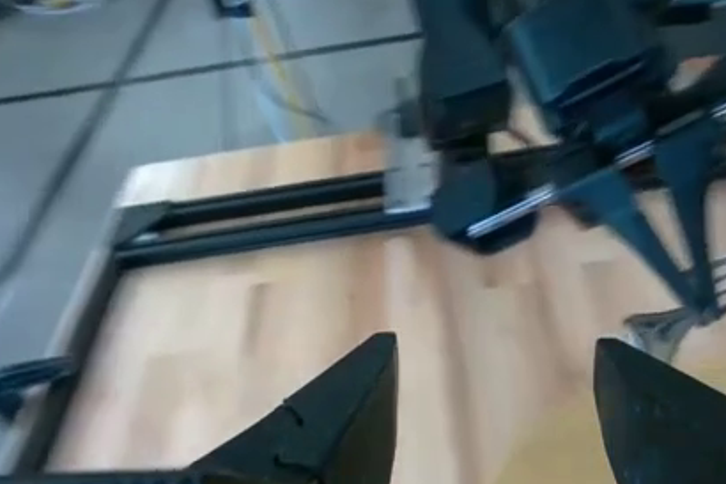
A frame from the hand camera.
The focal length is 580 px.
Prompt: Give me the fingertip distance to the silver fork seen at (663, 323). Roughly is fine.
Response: 18 centimetres

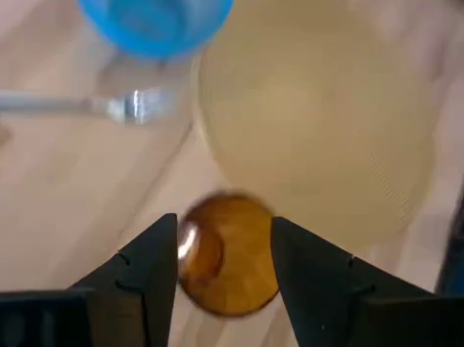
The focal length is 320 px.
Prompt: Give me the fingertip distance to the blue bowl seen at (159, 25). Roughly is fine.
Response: 32 centimetres

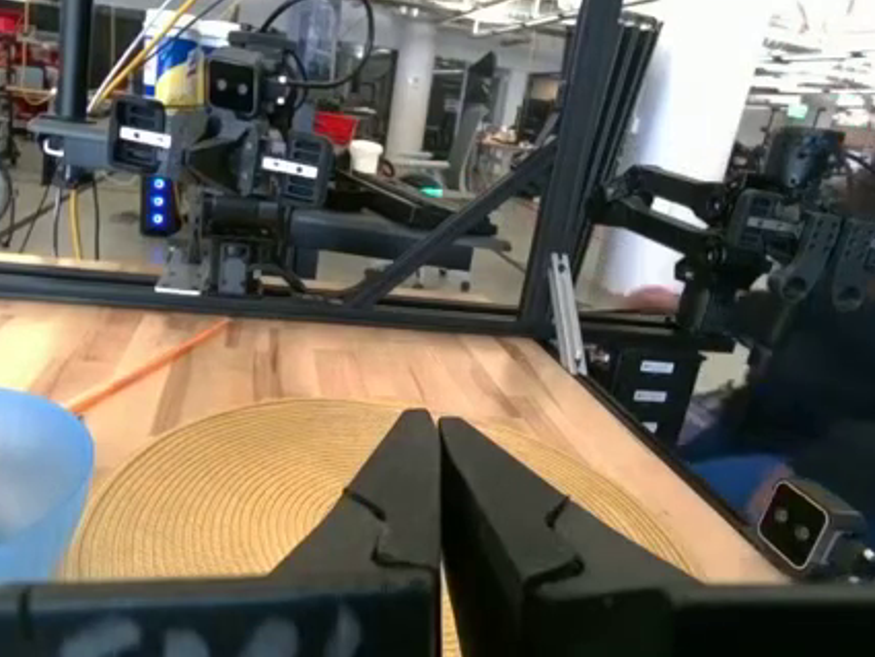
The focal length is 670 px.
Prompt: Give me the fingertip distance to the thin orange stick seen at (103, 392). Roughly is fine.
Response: 35 centimetres

